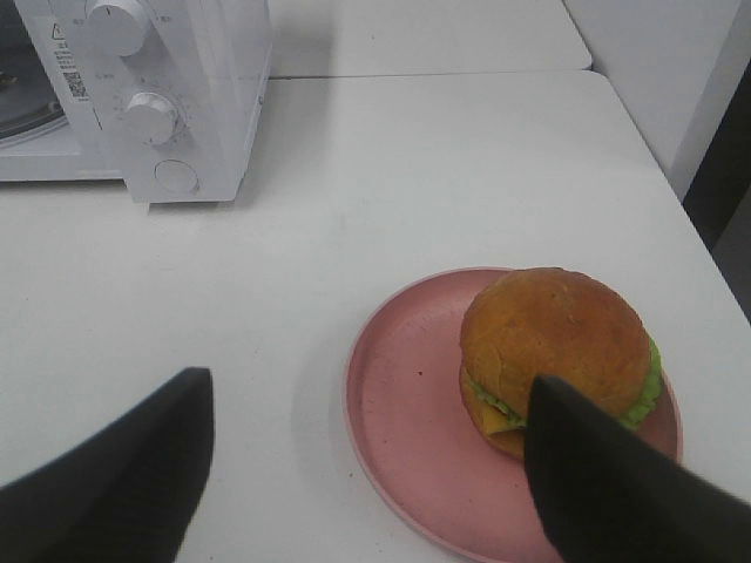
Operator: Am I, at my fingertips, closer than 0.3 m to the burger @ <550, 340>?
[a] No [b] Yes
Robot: b
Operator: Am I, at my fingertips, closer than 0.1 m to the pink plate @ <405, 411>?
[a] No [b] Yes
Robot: a
